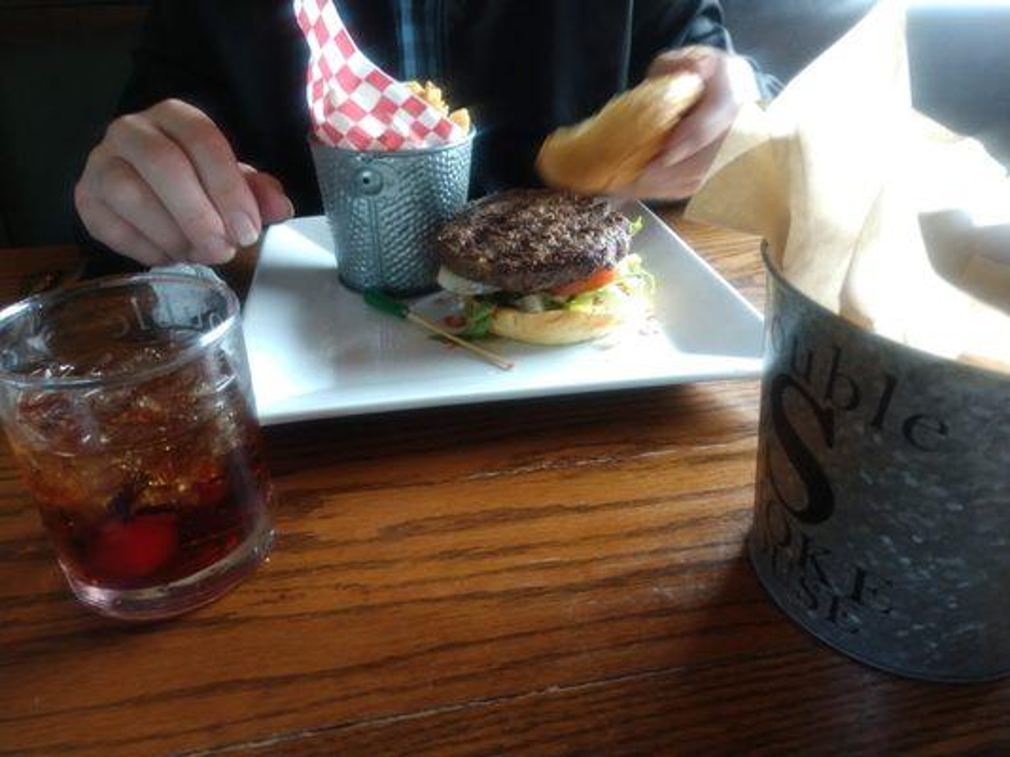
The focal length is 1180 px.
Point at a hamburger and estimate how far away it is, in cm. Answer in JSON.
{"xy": [543, 267], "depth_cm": 63.7}
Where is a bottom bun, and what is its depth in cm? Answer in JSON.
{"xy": [553, 326], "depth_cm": 64.0}
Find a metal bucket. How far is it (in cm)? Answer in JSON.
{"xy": [390, 211], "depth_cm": 68.5}
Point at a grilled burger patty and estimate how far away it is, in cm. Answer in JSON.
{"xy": [534, 239], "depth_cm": 65.2}
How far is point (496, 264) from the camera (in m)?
0.639
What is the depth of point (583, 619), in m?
0.452
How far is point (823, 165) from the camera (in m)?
0.404
